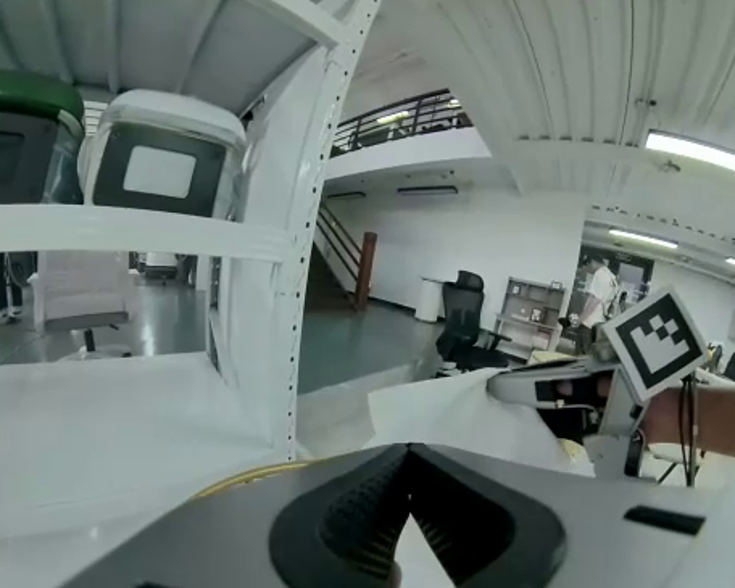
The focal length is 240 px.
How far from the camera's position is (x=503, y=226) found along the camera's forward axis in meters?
3.49

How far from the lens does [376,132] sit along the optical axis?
165.96 inches

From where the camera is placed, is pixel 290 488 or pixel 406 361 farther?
pixel 406 361

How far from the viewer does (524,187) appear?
3.10 metres

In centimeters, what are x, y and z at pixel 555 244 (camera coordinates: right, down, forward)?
(271.9, -81.6, 297.6)

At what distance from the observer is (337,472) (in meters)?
0.07

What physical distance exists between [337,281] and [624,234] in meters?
4.77

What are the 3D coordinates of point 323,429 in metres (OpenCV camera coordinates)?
(-0.288, 0.812, 1.353)

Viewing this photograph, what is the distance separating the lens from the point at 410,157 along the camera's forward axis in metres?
3.35

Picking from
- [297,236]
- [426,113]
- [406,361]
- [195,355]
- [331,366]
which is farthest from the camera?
[426,113]

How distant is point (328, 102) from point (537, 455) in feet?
1.91

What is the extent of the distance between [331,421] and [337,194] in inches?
201.22

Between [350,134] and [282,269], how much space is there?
17.019 ft

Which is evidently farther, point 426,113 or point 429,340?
point 426,113

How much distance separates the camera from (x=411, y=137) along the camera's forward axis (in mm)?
3340

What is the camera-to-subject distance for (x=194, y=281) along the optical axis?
362.9cm

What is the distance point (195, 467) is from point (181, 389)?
0.31 m

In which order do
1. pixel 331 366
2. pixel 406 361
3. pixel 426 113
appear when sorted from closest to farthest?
pixel 331 366, pixel 406 361, pixel 426 113

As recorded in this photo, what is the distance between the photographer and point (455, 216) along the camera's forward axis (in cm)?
403.9

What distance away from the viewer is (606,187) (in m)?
2.35

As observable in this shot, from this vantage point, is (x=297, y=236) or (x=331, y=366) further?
(x=331, y=366)

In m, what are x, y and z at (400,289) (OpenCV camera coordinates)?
(0.639, -0.099, 4.737)

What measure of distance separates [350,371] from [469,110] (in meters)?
2.44
